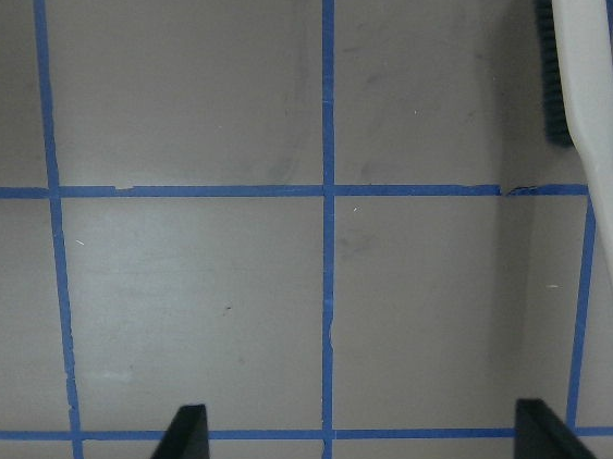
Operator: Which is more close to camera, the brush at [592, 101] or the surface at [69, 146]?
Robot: brush at [592, 101]
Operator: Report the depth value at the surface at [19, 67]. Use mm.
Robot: 437
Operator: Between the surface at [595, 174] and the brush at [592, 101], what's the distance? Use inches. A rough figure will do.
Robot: 2
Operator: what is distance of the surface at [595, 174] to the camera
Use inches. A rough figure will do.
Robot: 15
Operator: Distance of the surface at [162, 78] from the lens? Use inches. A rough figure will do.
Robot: 17
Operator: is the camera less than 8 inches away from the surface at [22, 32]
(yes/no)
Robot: no
